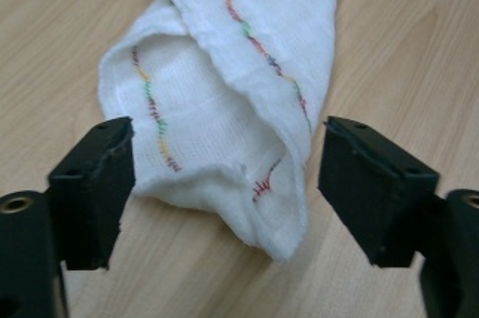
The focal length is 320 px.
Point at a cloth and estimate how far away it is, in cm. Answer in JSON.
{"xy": [211, 107], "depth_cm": 14.8}
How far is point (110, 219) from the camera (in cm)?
8.2
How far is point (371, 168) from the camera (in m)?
0.08
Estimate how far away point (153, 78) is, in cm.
17.3
